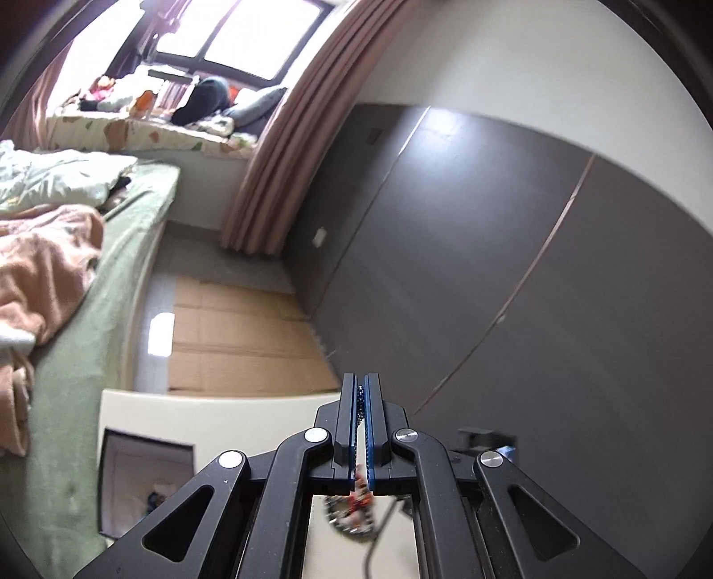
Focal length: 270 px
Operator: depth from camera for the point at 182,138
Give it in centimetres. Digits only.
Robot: 105.7
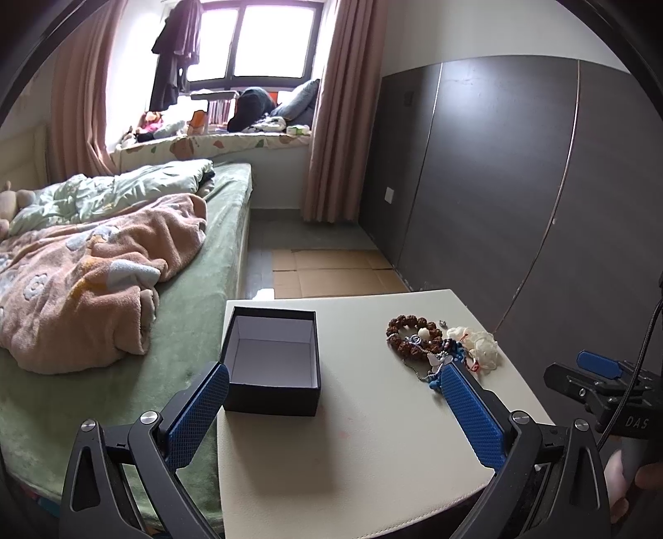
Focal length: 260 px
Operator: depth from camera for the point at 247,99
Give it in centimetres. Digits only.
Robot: 145.4
